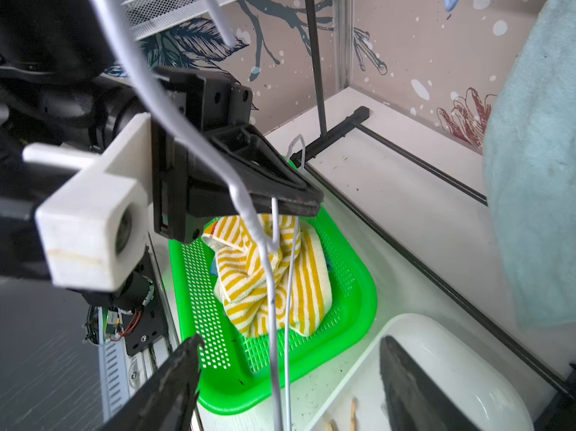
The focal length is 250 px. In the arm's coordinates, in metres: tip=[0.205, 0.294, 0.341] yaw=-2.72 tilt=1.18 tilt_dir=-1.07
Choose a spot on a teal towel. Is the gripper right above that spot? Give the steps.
Teal towel: pixel (565, 137)
Going straight down, the gripper lands at: (331, 406)
Offset right in the picture ≈ 0.278 m
Offset up in the picture ≈ 0.204 m
Picture right, in the arm's axes = (cos(yaw), sin(yaw)) = (cos(-2.72), sin(-2.72)) = (-0.912, -0.409)
Picture up, in the arm's axes = (-sin(yaw), cos(yaw)) = (0.409, -0.912)
Move = offset right × picture right + offset up × picture up = 0.278 × (-0.912, -0.409) + 0.204 × (0.409, -0.912) = (-0.170, -0.300) m
New position = tip + move = (0.205, 0.294) + (-0.170, -0.300) = (0.035, -0.006) m
Length of the move = √((-0.170)² + (-0.300)²) = 0.345 m
Lined up (within 0.02 m)? 0.345 ≥ 0.02, so no
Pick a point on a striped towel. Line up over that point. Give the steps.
Striped towel: pixel (240, 287)
Going straight down, the gripper lands at: (331, 406)
Offset right in the picture ≈ -0.120 m
Offset up in the picture ≈ 0.133 m
Picture right, in the arm's axes = (cos(yaw), sin(yaw)) = (cos(-2.72), sin(-2.72)) = (-0.912, -0.409)
Picture up, in the arm's axes = (-sin(yaw), cos(yaw)) = (0.409, -0.912)
Move = offset right × picture right + offset up × picture up = -0.120 × (-0.912, -0.409) + 0.133 × (0.409, -0.912) = (0.164, -0.072) m
New position = tip + move = (0.205, 0.294) + (0.164, -0.072) = (0.369, 0.222) m
Length of the move = √(0.164² + (-0.072)²) = 0.179 m
Already lined up (within 0.02 m)? 0.179 ≥ 0.02, so no
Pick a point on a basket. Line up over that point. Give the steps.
Basket: pixel (235, 379)
Going straight down, the gripper lands at: (331, 406)
Offset right in the picture ≈ -0.137 m
Offset up in the picture ≈ 0.032 m
Picture right, in the arm's axes = (cos(yaw), sin(yaw)) = (cos(-2.72), sin(-2.72)) = (-0.912, -0.409)
Picture up, in the arm's axes = (-sin(yaw), cos(yaw)) = (0.409, -0.912)
Move = offset right × picture right + offset up × picture up = -0.137 × (-0.912, -0.409) + 0.032 × (0.409, -0.912) = (0.138, 0.027) m
New position = tip + move = (0.205, 0.294) + (0.138, 0.027) = (0.343, 0.321) m
Length of the move = √(0.138² + 0.027²) = 0.141 m
Already lined up (within 0.02 m)? 0.141 ≥ 0.02, so no
